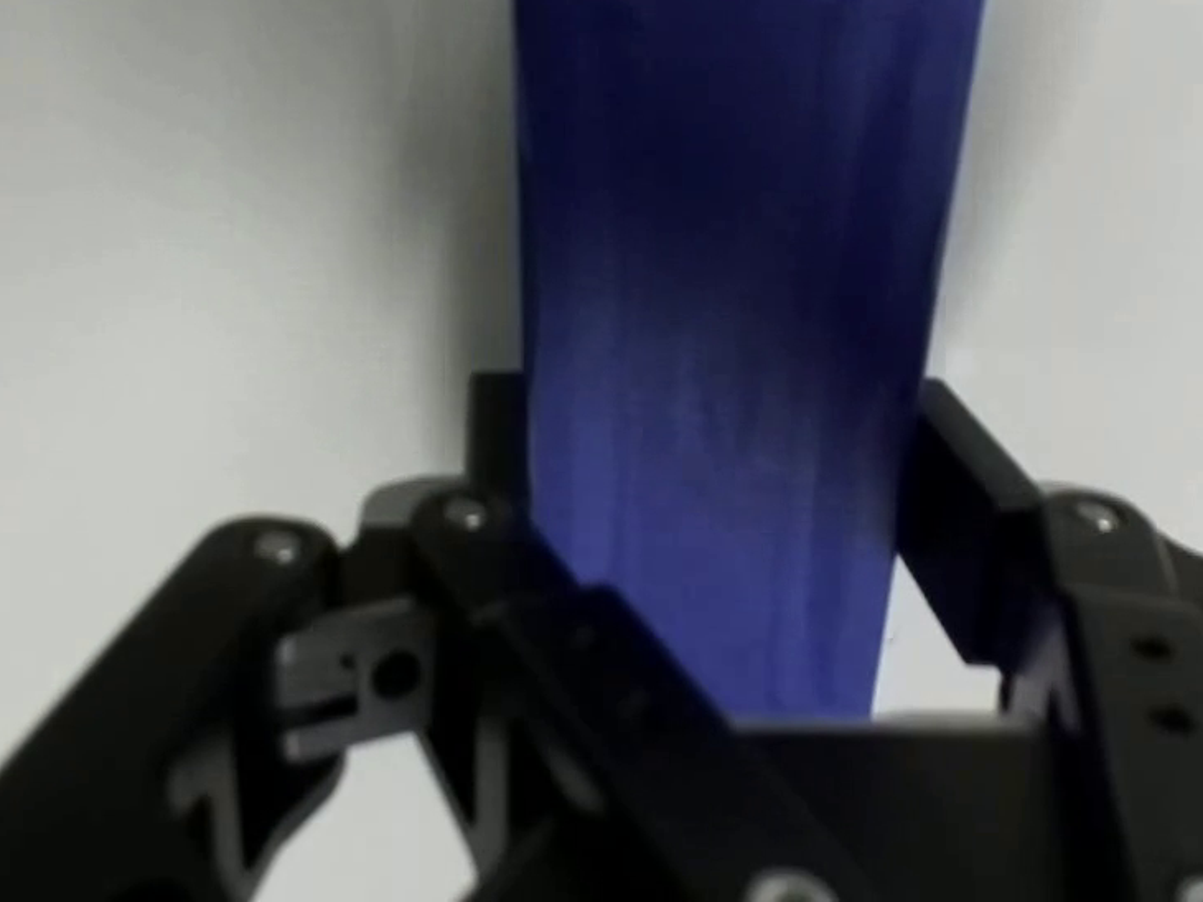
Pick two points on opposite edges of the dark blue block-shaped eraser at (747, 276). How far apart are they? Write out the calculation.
True size ~ 4.9 cm
Edge pixels: (524, 276), (936, 276)
Apparent size = 936 - 524 = 412 px
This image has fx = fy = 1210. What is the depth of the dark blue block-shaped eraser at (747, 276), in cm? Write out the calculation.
Depth = focal length * true size / apparent size = 1210 * 4.9 / 412 = 14.4 cm
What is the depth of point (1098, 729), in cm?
8.5
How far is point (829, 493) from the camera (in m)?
0.155
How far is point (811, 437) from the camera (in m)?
0.153
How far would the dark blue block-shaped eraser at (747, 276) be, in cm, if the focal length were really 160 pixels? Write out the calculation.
Depth = focal length * true size / apparent size = 160 * 4.9 / 412 = 1.9 cm
